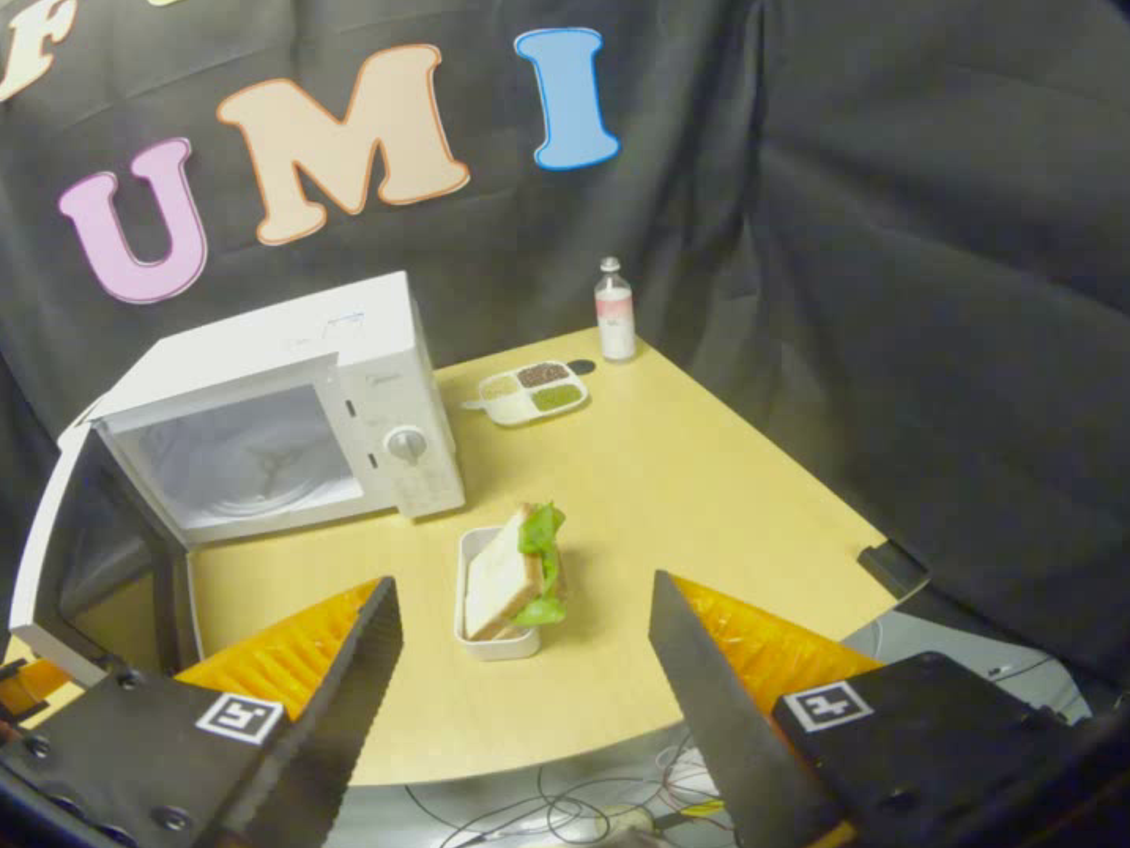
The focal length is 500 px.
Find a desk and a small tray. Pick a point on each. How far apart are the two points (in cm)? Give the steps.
Desk: pixel (706, 506), depth ≈ 51.4 cm
Small tray: pixel (533, 393), depth ≈ 78.3 cm
Gap in the image plane ≈ 22.9 cm
Depth gap = 78.3 - 51.4 = 26.9 cm
Straight-line distance = √(gap in the image plane² + depth gap²) = √(22.9² + 26.9²) = 35.3 cm
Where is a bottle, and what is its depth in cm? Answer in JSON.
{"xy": [615, 311], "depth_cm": 79.2}
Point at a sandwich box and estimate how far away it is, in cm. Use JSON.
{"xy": [506, 593], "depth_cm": 35.2}
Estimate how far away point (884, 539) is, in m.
0.394
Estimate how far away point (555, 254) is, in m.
0.882
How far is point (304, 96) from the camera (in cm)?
60.7
